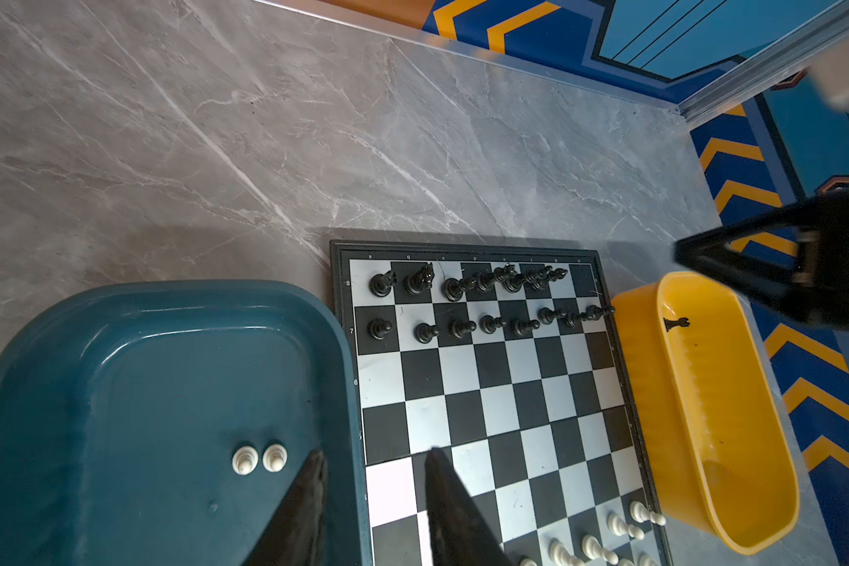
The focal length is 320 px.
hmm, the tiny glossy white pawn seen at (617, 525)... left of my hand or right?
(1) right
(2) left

1

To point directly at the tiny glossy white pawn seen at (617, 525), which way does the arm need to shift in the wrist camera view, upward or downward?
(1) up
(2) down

2

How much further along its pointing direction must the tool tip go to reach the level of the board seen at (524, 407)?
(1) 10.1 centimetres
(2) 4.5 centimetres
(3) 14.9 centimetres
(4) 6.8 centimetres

3

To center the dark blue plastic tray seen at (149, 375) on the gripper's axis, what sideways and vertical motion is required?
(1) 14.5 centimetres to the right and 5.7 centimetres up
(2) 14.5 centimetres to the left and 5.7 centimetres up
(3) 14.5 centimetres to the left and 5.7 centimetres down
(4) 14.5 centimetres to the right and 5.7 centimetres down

3

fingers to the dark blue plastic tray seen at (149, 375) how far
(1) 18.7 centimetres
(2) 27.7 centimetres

1

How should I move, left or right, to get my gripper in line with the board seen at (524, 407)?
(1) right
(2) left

1

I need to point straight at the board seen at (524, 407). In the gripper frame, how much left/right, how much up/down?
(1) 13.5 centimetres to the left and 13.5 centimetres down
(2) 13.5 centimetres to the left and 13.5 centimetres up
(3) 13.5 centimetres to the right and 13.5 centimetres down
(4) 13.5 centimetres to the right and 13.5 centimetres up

3

